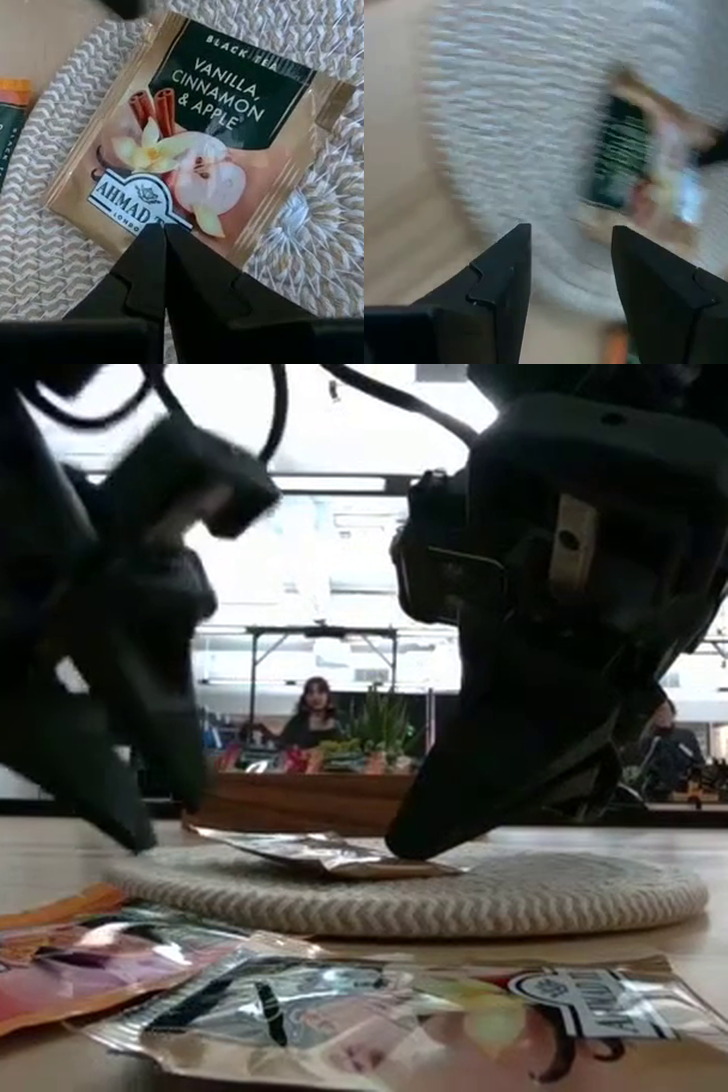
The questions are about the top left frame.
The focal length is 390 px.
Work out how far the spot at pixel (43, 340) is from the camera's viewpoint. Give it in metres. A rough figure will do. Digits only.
0.03
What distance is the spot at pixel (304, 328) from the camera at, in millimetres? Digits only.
39
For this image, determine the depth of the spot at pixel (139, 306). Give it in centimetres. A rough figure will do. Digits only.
6
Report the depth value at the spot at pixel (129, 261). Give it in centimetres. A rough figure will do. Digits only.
8
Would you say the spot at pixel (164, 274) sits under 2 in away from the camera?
Nope
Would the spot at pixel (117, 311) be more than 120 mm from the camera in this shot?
Nope
